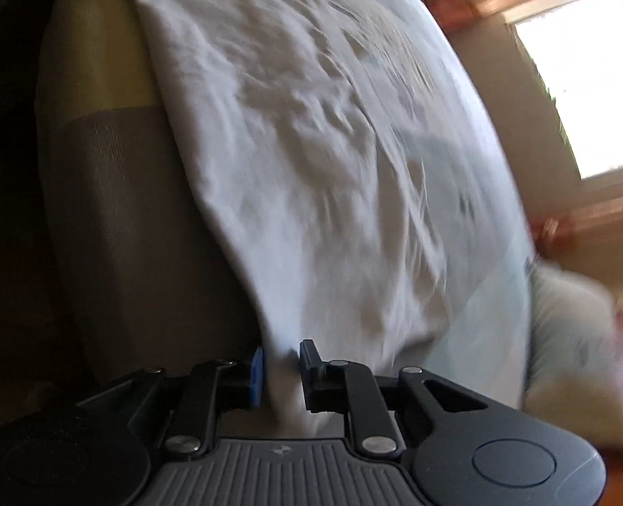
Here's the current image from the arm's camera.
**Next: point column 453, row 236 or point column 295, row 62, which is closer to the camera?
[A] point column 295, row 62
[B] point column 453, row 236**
A

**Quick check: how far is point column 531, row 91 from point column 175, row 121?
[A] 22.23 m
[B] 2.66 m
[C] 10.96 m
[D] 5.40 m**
B

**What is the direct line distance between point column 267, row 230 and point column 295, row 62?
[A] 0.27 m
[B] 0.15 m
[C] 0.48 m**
B

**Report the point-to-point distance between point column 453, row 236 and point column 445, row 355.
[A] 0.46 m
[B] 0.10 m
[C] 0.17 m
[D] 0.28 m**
C

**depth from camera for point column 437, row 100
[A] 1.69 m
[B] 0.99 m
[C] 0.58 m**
C

